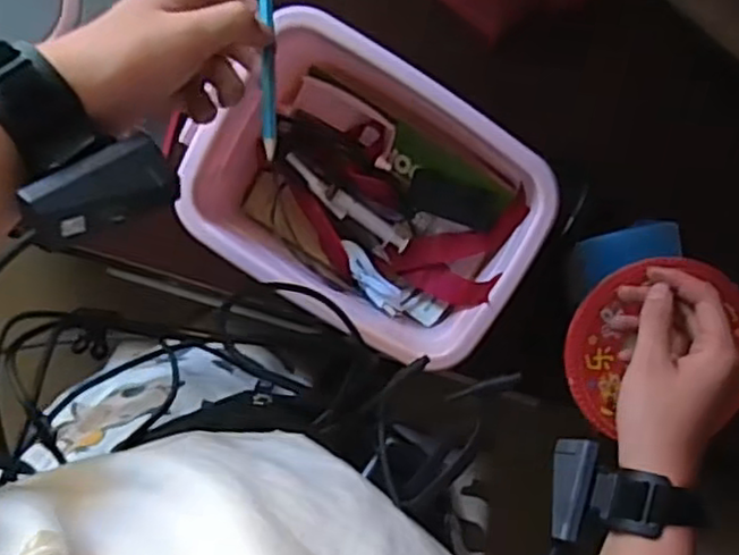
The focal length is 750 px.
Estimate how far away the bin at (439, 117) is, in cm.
58.8
